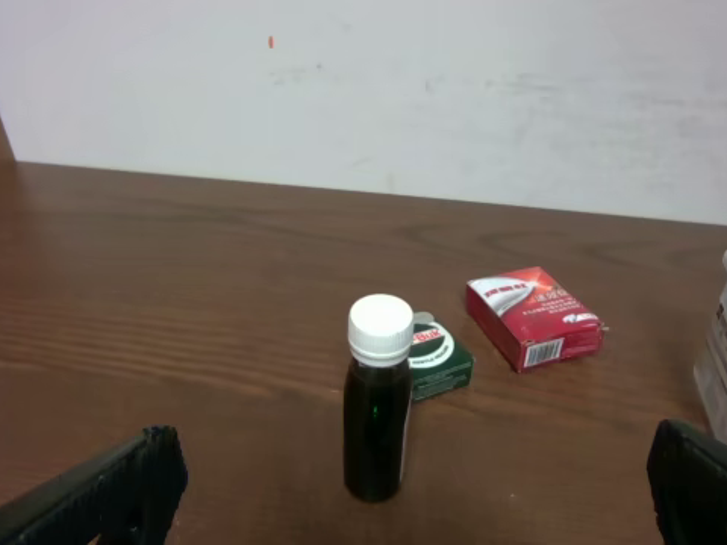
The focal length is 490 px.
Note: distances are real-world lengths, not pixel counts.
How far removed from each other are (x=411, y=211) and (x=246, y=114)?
225 millimetres

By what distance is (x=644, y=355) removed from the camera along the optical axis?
1.200 feet

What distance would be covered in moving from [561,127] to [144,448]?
0.555 meters

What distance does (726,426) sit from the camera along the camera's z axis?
0.878 feet

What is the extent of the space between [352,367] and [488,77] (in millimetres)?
416

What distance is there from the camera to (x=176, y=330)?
0.386 meters

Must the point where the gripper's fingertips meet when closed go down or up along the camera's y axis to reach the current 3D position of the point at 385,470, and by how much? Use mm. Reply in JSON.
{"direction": "down", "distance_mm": 66}

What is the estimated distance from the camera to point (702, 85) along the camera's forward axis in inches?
19.24

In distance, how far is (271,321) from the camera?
397 mm

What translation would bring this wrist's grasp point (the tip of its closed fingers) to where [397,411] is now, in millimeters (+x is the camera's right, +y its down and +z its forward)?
(9, 31, 134)

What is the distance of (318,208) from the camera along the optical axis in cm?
58.1

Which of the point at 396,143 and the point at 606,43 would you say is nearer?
the point at 606,43

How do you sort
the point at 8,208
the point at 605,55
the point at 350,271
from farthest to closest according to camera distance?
the point at 8,208, the point at 605,55, the point at 350,271

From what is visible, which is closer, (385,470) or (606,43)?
(385,470)

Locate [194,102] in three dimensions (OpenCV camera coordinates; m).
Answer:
(-0.197, -0.200, 0.593)

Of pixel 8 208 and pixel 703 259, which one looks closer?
pixel 703 259

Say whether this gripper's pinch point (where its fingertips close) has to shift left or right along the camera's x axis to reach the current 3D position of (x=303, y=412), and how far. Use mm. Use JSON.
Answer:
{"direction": "left", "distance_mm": 44}

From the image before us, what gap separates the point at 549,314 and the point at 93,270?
1.282 feet

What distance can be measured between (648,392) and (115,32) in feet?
2.089

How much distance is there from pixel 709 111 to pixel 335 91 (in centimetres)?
41.1

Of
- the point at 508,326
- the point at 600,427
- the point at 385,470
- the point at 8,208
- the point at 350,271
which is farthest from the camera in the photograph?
the point at 8,208

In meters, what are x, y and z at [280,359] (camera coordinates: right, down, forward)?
(-0.058, 0.062, 0.358)

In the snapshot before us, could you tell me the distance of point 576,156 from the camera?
0.551m

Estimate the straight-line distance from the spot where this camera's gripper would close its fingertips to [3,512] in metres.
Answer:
0.060

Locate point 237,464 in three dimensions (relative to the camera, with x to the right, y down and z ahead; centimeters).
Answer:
(-7.1, 10.8, 28.4)

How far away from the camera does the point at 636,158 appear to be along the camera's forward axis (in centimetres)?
54.0

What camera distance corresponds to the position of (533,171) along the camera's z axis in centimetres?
56.9
